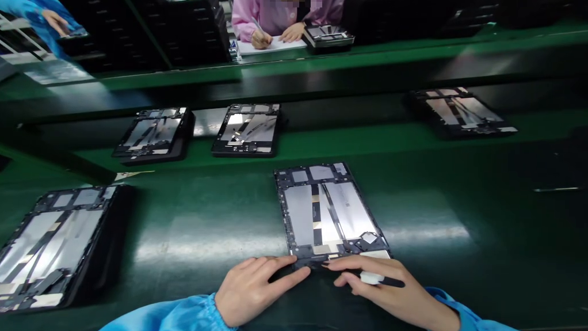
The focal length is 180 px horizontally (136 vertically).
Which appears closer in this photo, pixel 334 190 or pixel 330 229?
pixel 330 229

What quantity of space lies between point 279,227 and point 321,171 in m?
0.17

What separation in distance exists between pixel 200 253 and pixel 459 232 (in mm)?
453

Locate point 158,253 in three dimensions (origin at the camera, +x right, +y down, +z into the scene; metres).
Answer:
(-0.241, 0.208, 0.286)

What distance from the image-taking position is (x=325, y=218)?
0.32 meters

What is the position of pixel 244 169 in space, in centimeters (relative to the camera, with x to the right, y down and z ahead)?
(-11.7, 1.3, 42.2)

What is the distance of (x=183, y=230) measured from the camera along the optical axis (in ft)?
1.03

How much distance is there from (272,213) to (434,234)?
28.7cm

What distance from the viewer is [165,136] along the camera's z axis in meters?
0.47

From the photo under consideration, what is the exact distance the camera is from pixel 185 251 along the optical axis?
29.0 centimetres

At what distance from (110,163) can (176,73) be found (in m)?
0.61

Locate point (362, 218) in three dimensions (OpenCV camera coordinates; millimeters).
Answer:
(117, 122, 319)

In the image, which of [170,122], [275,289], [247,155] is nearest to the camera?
[275,289]

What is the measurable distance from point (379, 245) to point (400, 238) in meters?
0.06

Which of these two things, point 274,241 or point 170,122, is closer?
point 274,241

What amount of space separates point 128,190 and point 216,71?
0.74 m

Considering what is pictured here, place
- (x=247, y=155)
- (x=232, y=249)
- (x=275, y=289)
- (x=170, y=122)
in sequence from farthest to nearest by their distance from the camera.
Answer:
(x=170, y=122) → (x=247, y=155) → (x=232, y=249) → (x=275, y=289)

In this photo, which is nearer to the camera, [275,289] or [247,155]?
[275,289]

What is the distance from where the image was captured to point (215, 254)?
289 millimetres

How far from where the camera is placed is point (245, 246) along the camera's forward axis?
301 mm

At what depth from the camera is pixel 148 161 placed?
423 mm

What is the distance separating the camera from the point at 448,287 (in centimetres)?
28.4

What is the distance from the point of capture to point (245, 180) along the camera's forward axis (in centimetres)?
39.9
